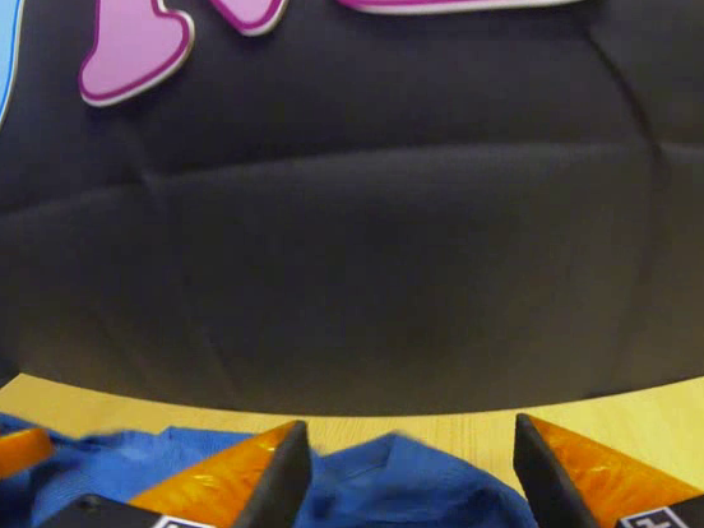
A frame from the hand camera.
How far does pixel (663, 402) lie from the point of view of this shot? Looks like 24.9 cm.
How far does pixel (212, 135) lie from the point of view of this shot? Looks like 23.4 cm.
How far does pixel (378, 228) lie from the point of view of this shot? Looks like 24.4 cm.
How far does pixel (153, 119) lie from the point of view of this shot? Looks like 23.5 cm.
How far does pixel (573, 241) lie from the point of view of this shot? Looks like 22.1 cm.
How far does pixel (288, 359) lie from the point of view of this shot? Looks like 31.5 cm.
